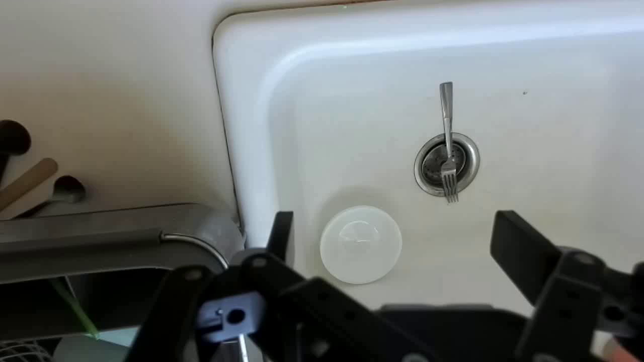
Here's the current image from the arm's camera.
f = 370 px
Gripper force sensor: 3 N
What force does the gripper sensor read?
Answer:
The gripper force sensor reads 3 N.
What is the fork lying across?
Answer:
The sink drain.
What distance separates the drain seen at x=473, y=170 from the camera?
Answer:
~63.8 cm
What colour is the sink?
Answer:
The sink is white.
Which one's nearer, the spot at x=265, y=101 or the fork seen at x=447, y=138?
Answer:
the spot at x=265, y=101
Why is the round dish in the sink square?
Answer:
It isn't square; it's round.
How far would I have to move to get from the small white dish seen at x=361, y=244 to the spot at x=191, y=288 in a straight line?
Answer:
~53.8 cm
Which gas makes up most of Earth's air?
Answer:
Nitrogen.
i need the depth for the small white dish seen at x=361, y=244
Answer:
~62.5 cm
